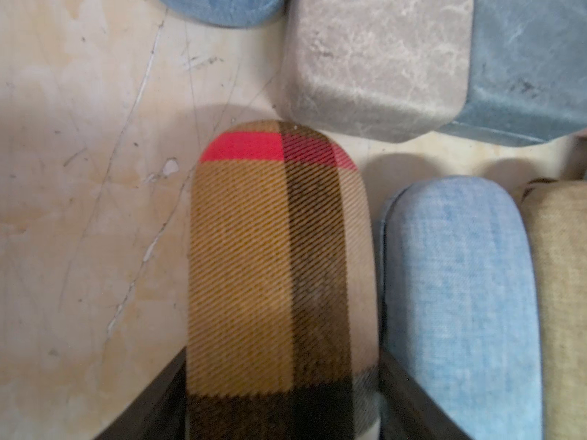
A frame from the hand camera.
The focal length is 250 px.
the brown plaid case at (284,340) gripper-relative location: Right 0 cm; up 3 cm; back 2 cm.
